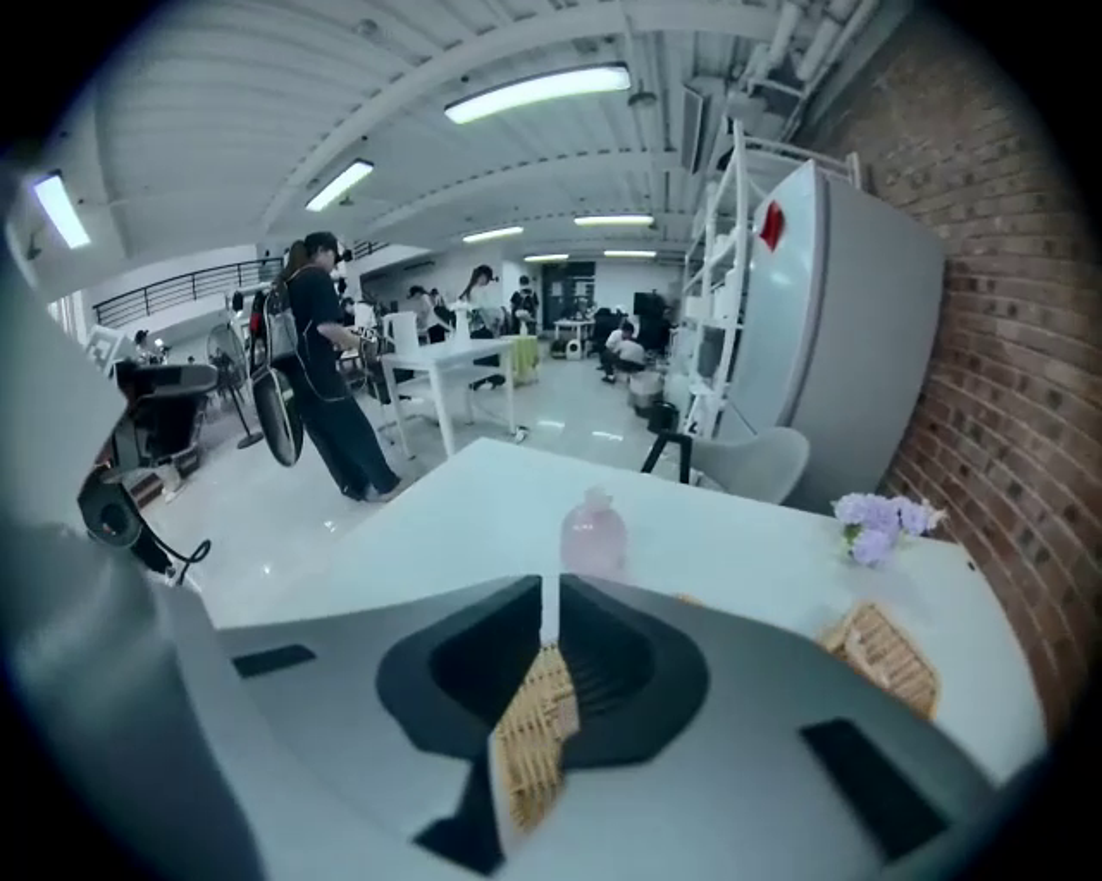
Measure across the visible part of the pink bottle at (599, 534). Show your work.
True span ≈ 7.3 cm
Endpoints: (560, 534), (627, 534)
Span in pixels = 627 - 560 = 67 px
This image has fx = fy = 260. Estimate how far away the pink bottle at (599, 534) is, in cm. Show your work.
Distance = focal length * true span / span in pixels = 260 * 7.3 / 67 = 28.3 cm
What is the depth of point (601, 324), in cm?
497.8
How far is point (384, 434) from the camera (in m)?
2.18
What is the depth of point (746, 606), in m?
0.22
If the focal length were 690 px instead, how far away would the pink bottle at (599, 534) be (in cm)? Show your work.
Distance = focal length * true span / span in pixels = 690 * 7.3 / 67 = 75.2 cm
